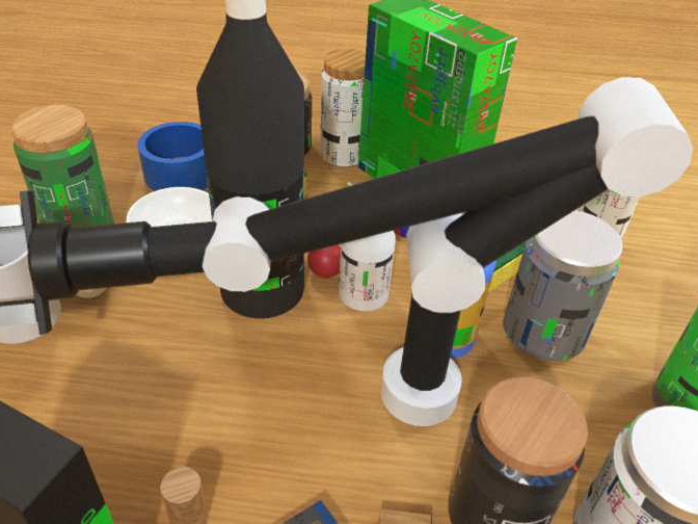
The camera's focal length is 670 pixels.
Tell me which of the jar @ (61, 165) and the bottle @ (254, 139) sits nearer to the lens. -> bottle
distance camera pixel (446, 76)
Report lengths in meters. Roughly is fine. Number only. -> 0.69
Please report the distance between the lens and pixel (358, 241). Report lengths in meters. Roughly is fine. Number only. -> 0.64
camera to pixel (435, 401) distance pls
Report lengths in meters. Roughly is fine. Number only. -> 0.57
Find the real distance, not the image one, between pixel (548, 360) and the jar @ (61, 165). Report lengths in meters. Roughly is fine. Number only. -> 0.50
